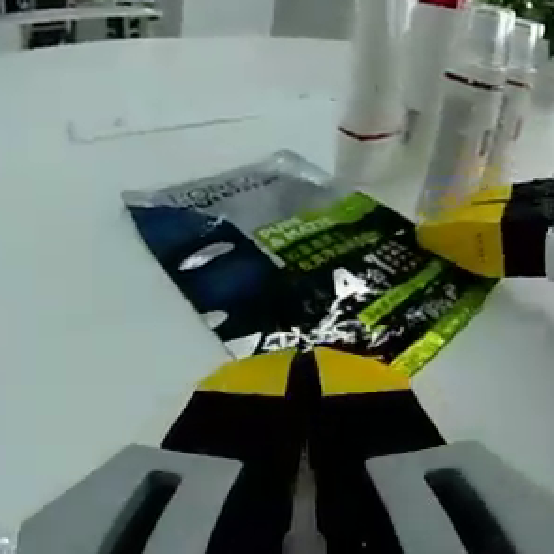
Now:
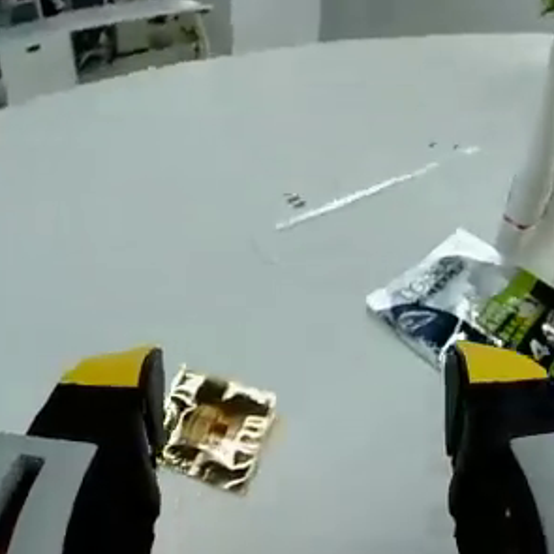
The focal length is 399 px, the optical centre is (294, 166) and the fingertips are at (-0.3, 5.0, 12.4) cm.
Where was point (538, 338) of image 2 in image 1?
[349, 268]
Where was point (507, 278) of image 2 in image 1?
[333, 200]
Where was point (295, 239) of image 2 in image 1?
[101, 147]
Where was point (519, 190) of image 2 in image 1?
[350, 84]
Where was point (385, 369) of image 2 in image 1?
[105, 263]
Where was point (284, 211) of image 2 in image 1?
[103, 127]
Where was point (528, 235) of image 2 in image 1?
[382, 157]
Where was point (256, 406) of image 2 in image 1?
out of view
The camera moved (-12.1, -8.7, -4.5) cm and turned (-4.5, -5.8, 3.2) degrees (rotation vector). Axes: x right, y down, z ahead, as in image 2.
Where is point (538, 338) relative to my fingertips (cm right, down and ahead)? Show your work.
In image 1: (349, 268)
Lens distortion: too large to triangulate
Estimated depth ≈ 21.6 cm
Right of the camera ≈ 16.6 cm
Down from the camera ≈ 11.7 cm
Offset = (right, down, depth) - fingertips = (16.6, 11.7, 21.6) - (-0.3, 5.0, 12.4) = (16.9, 6.7, 9.2) cm
Would closing now pinch that exact spot? no
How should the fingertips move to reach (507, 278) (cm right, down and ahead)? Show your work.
In image 1: (333, 200)
Lens distortion: too large to triangulate
Estimated depth ≈ 26.9 cm
Right of the camera ≈ 16.5 cm
Down from the camera ≈ 8.7 cm
Offset = (right, down, depth) - fingertips = (16.5, 8.7, 26.9) - (-0.3, 5.0, 12.4) = (16.8, 3.7, 14.5) cm
Would closing now pinch that exact spot? no
